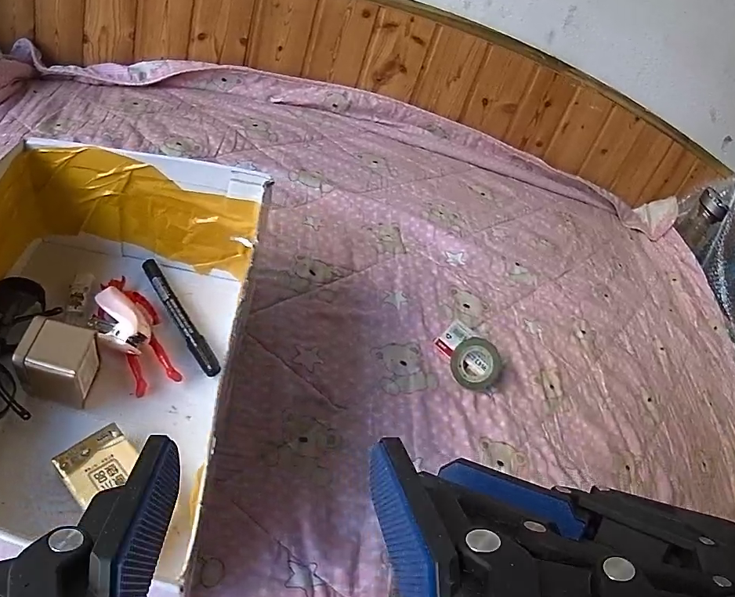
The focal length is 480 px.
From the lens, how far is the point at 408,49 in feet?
2.285

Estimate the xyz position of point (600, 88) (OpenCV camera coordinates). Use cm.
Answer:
(44.2, -37.7, 74.9)

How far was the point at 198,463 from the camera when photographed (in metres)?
0.312

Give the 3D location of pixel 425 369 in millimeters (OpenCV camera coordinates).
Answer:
(55, 66, 449)

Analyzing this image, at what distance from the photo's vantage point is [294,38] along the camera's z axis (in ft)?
2.189

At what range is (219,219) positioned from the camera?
394mm

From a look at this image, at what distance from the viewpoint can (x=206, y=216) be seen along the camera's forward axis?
15.52 inches

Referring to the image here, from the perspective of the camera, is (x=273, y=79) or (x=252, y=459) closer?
(x=252, y=459)

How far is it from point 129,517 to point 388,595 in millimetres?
267

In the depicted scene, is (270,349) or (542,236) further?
(542,236)

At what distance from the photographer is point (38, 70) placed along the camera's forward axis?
22.72 inches

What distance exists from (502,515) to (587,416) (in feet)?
1.348

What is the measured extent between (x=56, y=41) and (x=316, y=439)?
74.9 cm

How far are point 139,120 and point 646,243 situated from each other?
0.949m

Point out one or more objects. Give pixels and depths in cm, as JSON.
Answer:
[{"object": "marker", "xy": [179, 313], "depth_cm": 38.1}, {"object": "quilt", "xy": [548, 262], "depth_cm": 66.7}, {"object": "little carton", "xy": [452, 334], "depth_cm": 47.2}]

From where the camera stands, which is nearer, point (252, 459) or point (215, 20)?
point (252, 459)

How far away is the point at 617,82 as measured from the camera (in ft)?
2.446

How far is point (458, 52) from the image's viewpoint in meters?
0.703
